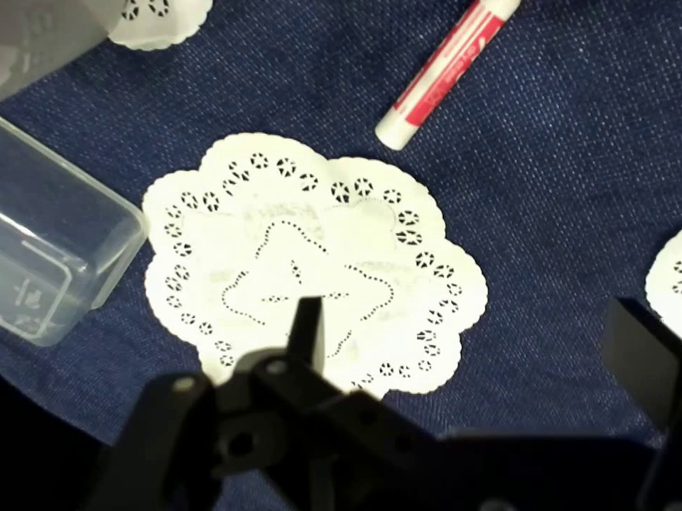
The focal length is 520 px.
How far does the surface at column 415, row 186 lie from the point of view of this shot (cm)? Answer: 30.2 cm
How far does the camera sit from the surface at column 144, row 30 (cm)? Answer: 28.3 cm
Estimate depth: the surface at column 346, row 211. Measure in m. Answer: 0.327 m
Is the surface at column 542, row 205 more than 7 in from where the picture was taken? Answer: Yes
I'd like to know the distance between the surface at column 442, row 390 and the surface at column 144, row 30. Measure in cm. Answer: 32.6 cm
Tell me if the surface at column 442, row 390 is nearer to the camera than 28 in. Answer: Yes
